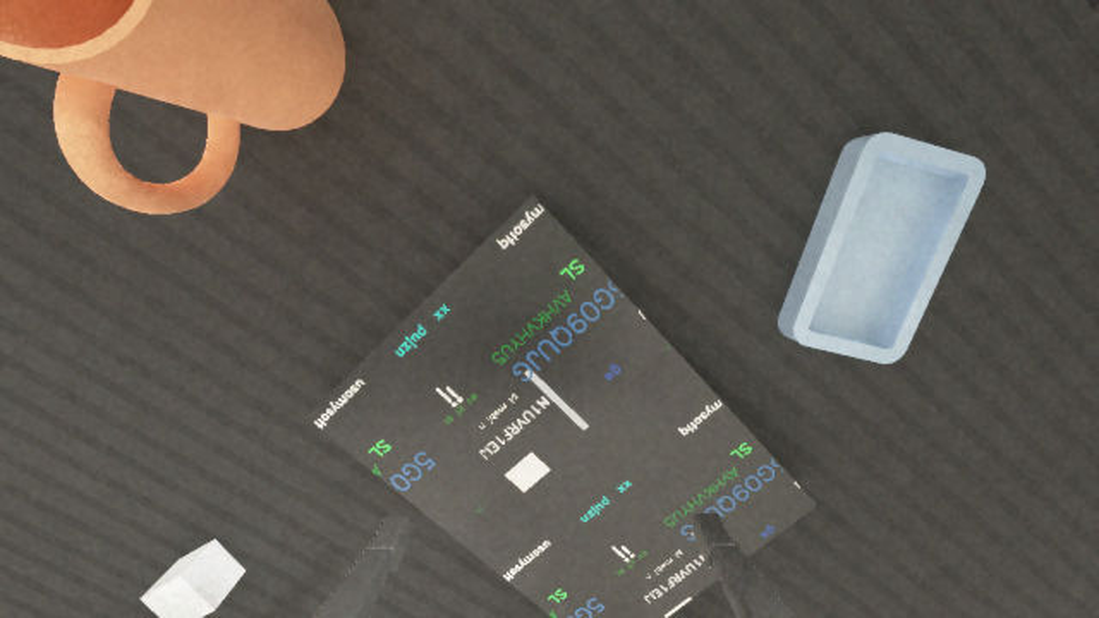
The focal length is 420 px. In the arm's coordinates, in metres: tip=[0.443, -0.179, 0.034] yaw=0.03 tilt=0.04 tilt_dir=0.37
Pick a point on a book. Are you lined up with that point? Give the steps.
Book: pixel (558, 431)
Going straight down, the gripper lands at: (546, 436)
Error right in the picture ≈ 0.006 m
Error up in the picture ≈ 0.002 m
Picture right, in the arm's axes = (cos(yaw), sin(yaw)) = (cos(0.03), sin(0.03)) = (1.000, 0.030)
Picture up, in the arm's axes = (-sin(yaw), cos(yaw)) = (-0.030, 1.000)
Move = error right × picture right + error up × picture up = 0.006 × (1.000, 0.030) + 0.002 × (-0.030, 1.000) = (0.006, 0.002) m
Goal = tip + move = (0.443, -0.179) + (0.006, 0.002) = (0.449, -0.177) m
Length of the move = √(0.006² + 0.002²) = 0.006 m
Lined up (within 0.02 m)? 0.006 < 0.02, so yes
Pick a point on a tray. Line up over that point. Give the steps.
Tray: pixel (880, 246)
Going straight down, the gripper lands at: (546, 436)
Error right in the picture ≈ 0.165 m
Error up in the picture ≈ 0.089 m
Picture right, in the arm's axes = (cos(yaw), sin(yaw)) = (cos(0.03), sin(0.03)) = (1.000, 0.030)
Picture up, in the arm's axes = (-sin(yaw), cos(yaw)) = (-0.030, 1.000)
Move = error right × picture right + error up × picture up = 0.165 × (1.000, 0.030) + 0.089 × (-0.030, 1.000) = (0.162, 0.094) m
Goal = tip + move = (0.443, -0.179) + (0.162, 0.094) = (0.605, -0.085) m
Length of the move = √(0.162² + 0.094²) = 0.187 m
Lined up before moving (within 0.02 m)? 0.187 ≥ 0.02, so no
